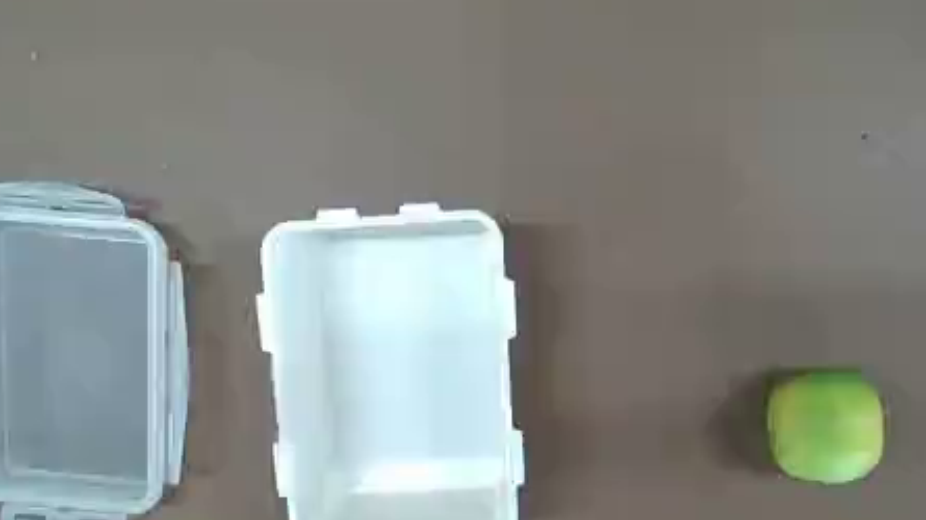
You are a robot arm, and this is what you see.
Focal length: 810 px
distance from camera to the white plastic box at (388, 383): 62 centimetres
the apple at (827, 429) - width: 8 centimetres
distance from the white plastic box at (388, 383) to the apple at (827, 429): 32 centimetres
